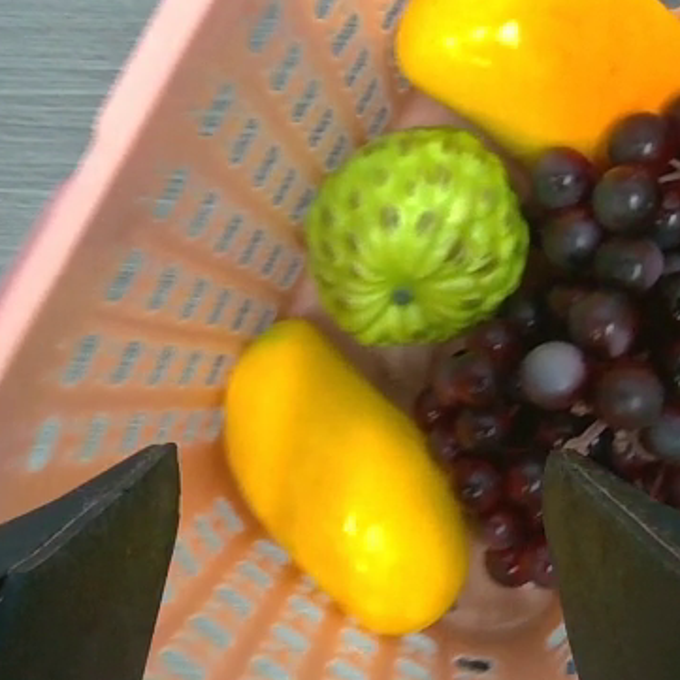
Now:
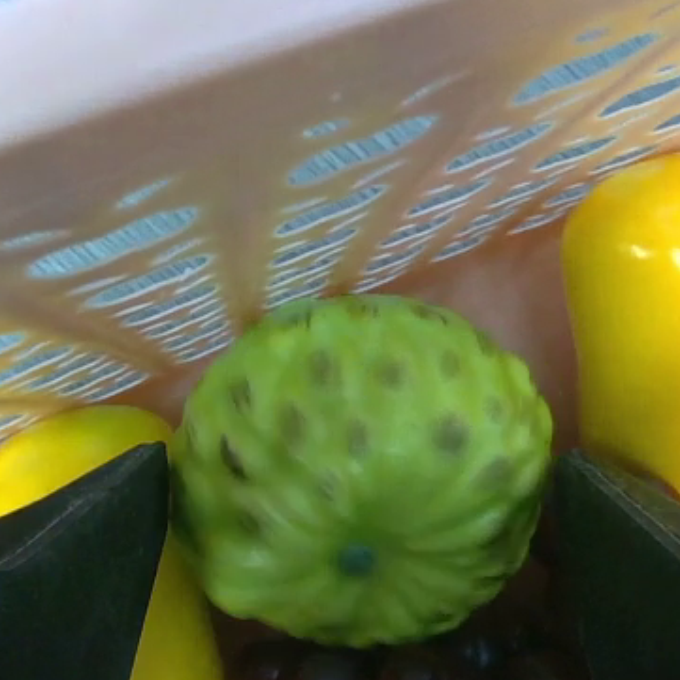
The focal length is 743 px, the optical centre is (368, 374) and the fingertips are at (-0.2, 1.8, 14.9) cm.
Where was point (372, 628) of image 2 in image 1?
[445, 324]
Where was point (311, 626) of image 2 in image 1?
[410, 336]
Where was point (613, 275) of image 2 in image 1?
[428, 70]
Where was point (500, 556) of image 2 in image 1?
[470, 257]
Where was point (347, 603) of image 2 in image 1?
[418, 318]
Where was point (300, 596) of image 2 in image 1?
[391, 324]
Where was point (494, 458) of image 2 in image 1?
[421, 215]
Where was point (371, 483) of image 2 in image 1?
[373, 259]
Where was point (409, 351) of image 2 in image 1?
[360, 181]
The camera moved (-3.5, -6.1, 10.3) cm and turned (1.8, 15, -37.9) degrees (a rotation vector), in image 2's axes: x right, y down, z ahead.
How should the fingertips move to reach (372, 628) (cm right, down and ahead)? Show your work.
Match in image 1: (445, 324)
Lens distortion: small
Without the rotation = (445, 324) rotated by (-1.8, -15, 37.9) degrees = (270, 341)
Shift in y = 341 − 628 = -287 px
Pixels from centre = 341 − 374 = -33 px
Depth = (focal length × move down − pixels from centre × move ahead) / shift = (743 × (-6.1) − (-33) × 10.3) / (-287) = (-4532.3 − (-339.9)) / (-287) = -4192.4 / (-287) = 14.6 cm
Right of the camera = (x − centre x) × depth / focal length = (372 − 368) × 14.6 / 743 = 0.1 cm
Down from the camera = (y − centre y) × depth / focal length = (628 − 374) × 14.6 / 743 = 5.0 cm
From the fingertips = (right, down, depth) − fingertips = (0.1, 5.0, 14.6) − (-0.2, 1.8, 14.9) = (0.3, 3.2, -0.3) cm
Between the fingers? no
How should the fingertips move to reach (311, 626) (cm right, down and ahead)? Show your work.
Match in image 1: (410, 336)
Lens distortion: small
Without the rotation = (410, 336) rotated by (-1.8, -15, 37.9) degrees = (235, 329)
Shift in y = 329 − 626 = -297 px
Pixels from centre = 329 − 374 = -45 px
Depth = (focal length × move down − pixels from centre × move ahead) / shift = (743 × (-6.1) − (-45) × 10.3) / (-297) = (-4532.3 − (-463.5)) / (-297) = -4068.8 / (-297) = 13.7 cm
Right of the camera = (x − centre x) × depth / focal length = (311 − 368) × 13.7 / 743 = -1.1 cm
Down from the camera = (y − centre y) × depth / focal length = (626 − 374) × 13.7 / 743 = 4.6 cm
From the fingertips = (right, down, depth) − fingertips = (-1.1, 4.6, 13.7) − (-0.2, 1.8, 14.9) = (-0.9, 2.8, -1.2) cm
Between the fingers? maybe
